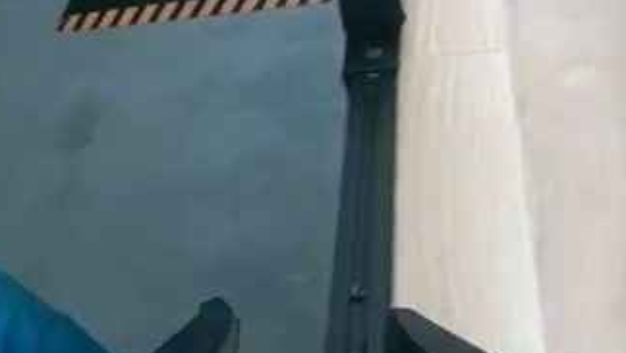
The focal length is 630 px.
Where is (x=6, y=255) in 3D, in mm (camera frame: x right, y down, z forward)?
(-767, 197, 1502)

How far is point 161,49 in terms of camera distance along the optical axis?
6.314 ft

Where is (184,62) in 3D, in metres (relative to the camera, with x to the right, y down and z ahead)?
(-0.382, -0.334, 1.859)

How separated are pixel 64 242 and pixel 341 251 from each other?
4.651 feet

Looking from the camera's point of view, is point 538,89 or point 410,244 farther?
point 538,89

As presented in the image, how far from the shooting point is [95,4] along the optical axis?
217.6 cm

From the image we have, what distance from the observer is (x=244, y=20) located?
6.354 ft

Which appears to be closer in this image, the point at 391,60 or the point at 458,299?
the point at 458,299

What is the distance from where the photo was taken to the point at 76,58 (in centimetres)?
198.9

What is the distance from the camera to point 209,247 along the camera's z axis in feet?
4.598

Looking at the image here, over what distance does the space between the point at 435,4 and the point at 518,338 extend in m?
0.169

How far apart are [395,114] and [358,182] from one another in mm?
36

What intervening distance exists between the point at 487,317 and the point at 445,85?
0.350ft

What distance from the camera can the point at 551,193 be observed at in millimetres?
226

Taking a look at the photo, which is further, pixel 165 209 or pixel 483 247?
pixel 165 209

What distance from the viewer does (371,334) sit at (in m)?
0.205

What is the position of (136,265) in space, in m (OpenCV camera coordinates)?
(-0.408, 0.205, 1.411)

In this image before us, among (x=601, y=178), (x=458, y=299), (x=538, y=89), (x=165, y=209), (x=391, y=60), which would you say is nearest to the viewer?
(x=458, y=299)

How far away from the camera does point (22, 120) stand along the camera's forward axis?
1837 mm

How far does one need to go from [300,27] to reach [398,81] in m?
1.631

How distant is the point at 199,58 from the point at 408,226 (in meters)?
1.709

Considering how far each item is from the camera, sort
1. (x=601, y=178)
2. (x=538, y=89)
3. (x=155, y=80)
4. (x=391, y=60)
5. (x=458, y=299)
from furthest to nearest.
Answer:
(x=155, y=80), (x=391, y=60), (x=538, y=89), (x=601, y=178), (x=458, y=299)

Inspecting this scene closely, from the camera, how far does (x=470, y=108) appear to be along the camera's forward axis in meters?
0.258
